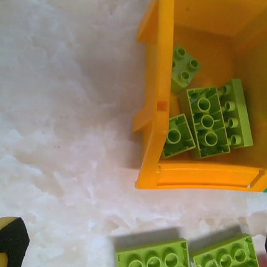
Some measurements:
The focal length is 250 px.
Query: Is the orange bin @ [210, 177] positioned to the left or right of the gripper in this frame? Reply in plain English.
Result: Compared with the jaws, the orange bin @ [210, 177] is off to the right.
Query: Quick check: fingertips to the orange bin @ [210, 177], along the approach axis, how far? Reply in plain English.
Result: In the pointing direction, the distance still to close between the jaws and the orange bin @ [210, 177] is 10cm.
